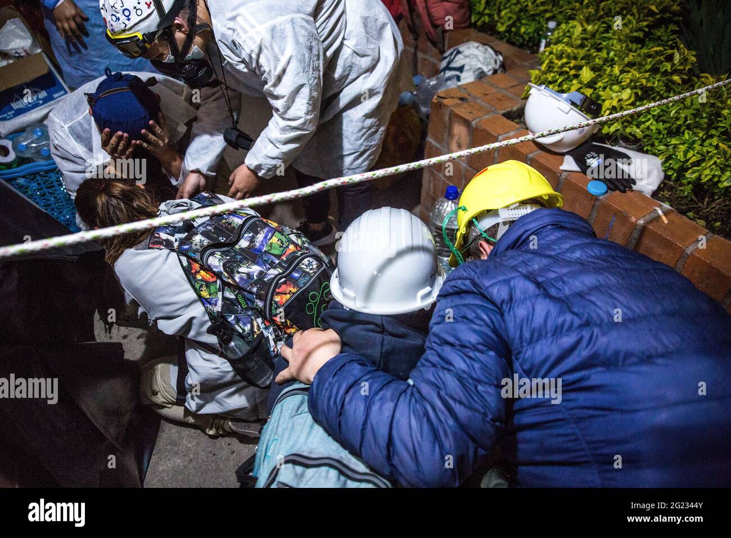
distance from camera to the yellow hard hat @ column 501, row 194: 112.5cm
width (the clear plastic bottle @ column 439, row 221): 9.8cm
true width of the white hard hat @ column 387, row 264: 22.6cm
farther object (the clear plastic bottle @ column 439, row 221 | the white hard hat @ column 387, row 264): the clear plastic bottle
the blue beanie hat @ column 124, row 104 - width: 17.9cm
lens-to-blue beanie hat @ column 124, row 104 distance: 146.3cm
